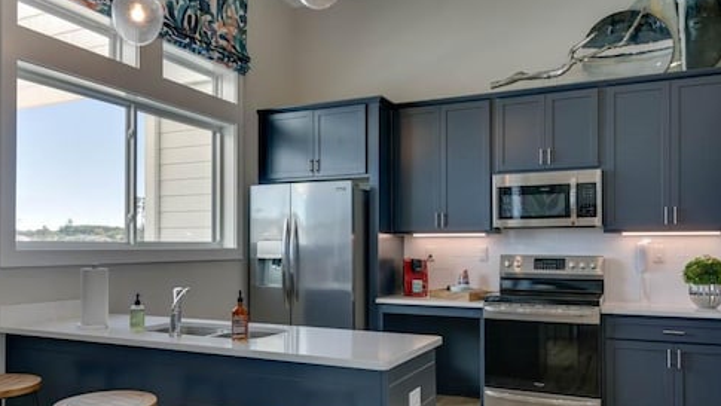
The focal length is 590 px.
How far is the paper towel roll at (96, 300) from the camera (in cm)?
294.1
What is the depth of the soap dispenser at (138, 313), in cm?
287.7
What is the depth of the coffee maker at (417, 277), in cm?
500.6
